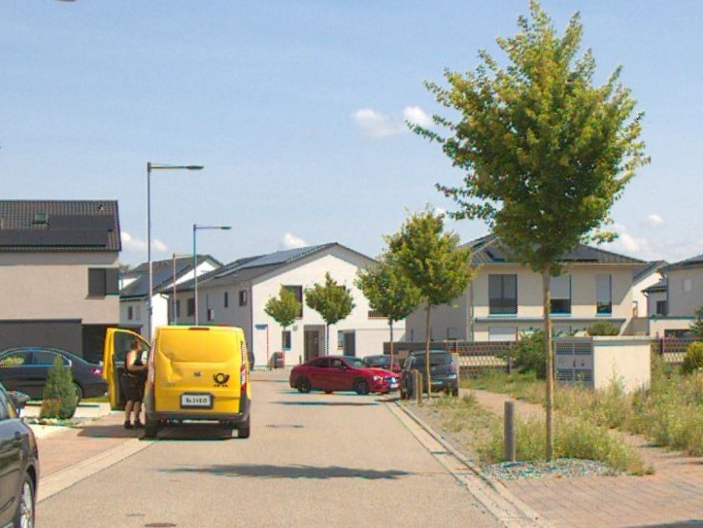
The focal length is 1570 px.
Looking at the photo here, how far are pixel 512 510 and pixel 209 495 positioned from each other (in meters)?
3.50

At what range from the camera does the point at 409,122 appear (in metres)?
21.0

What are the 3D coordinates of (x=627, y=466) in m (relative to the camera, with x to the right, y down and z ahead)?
(3.59, 2.50, 20.26)

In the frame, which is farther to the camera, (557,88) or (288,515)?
(557,88)

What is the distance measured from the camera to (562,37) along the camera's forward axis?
70.3 feet

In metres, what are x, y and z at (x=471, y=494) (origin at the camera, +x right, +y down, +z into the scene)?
(1.38, 2.53, 17.92)

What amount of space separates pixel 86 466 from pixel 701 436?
8900 millimetres

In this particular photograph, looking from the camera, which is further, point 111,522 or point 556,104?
point 556,104

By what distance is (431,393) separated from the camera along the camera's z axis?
152ft

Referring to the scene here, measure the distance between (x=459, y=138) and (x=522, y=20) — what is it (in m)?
1.69

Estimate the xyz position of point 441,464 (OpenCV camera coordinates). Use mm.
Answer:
(1315, 2802, 22897)

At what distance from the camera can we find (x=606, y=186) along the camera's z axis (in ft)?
67.0

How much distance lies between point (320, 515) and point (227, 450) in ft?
33.4

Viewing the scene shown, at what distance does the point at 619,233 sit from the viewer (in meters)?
20.7

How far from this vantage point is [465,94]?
68.1 ft

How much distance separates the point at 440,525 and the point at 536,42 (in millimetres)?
8356

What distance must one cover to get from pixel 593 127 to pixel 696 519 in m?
7.81

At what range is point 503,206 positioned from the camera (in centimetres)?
2061

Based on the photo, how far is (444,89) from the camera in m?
21.1

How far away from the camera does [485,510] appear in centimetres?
1598
